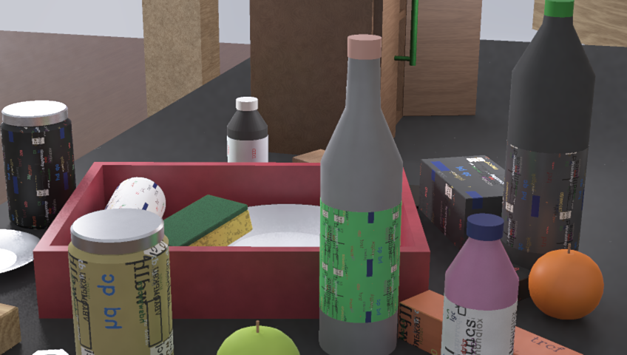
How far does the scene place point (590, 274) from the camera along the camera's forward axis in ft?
3.18

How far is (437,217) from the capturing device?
4.081ft

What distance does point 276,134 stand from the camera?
5.088ft

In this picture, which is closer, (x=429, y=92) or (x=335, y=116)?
(x=335, y=116)

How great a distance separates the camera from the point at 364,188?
0.86 metres

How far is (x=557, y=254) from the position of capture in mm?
991

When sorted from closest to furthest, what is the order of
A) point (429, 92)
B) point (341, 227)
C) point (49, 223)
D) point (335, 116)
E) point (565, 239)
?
point (341, 227), point (565, 239), point (49, 223), point (335, 116), point (429, 92)

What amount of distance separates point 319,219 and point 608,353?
0.41 meters

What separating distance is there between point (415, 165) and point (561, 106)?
1.650 ft

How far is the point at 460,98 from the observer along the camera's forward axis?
1.78 m

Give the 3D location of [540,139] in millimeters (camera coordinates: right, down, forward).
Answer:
(241, -40, 1028)

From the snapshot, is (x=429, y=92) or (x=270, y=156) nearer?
(x=270, y=156)

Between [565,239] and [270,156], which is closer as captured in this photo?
[565,239]

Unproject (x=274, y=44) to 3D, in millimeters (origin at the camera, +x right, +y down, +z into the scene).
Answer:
(-60, -206, 1506)

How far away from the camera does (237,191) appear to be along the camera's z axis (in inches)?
49.55

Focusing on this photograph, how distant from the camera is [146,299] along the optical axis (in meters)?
0.84

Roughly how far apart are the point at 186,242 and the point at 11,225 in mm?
326

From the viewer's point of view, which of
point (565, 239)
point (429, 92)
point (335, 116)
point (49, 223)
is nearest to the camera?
point (565, 239)

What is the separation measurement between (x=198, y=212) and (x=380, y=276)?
291 mm

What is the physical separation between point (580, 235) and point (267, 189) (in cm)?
40.4

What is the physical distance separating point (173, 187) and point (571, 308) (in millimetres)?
539

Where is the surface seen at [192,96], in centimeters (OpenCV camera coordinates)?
(-24.0, -16.1, 192.5)

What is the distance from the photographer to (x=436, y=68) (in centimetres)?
175.5
